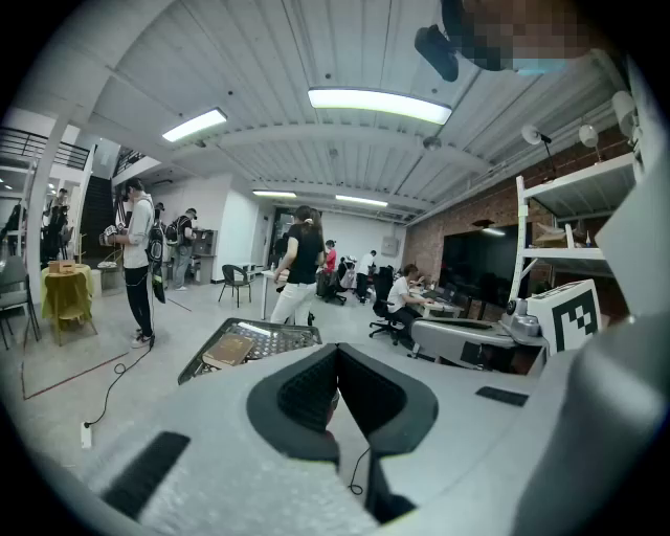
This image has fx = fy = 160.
distance camera to point (206, 296): 250 centimeters
estimated depth of point (340, 152): 230 centimeters
point (210, 201) or the book located at (230, 349) in front: the book located at (230, 349)
